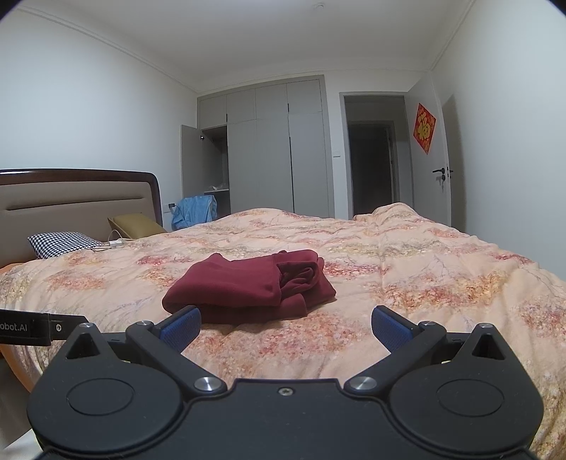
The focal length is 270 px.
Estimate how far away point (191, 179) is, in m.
3.261
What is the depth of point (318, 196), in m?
3.140
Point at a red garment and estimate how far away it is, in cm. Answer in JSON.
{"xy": [279, 293], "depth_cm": 34.8}
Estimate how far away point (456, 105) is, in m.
2.100
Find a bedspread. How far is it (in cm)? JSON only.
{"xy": [402, 261], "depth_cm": 60.6}
